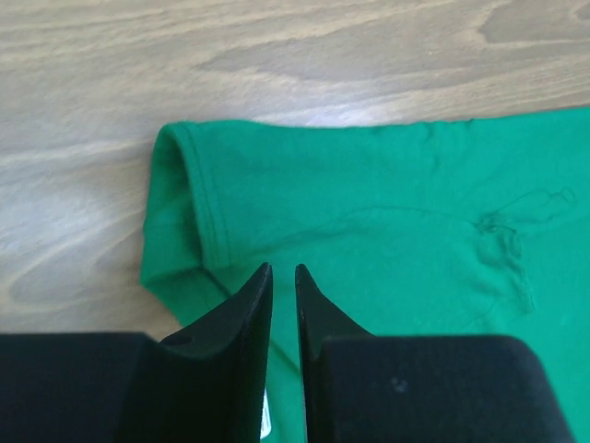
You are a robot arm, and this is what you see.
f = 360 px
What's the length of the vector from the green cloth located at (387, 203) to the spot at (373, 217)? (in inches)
Approximately 0.5 inches.
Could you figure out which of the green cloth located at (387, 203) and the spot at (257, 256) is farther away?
The green cloth located at (387, 203).
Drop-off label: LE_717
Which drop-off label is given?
LE_717
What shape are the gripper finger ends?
Tapered and pointed
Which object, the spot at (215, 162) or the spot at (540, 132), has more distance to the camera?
The spot at (540, 132).
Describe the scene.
A green piece of fabric lies on a wooden surface with visible grain. It is folded over at its left end and has a few stitched seams or loose-looking threads. Two dark gripper fingers reach in from the bottom edge.
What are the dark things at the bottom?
They are the two fingers of a gripper.
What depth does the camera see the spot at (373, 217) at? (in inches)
Approximately 8.2 inches.
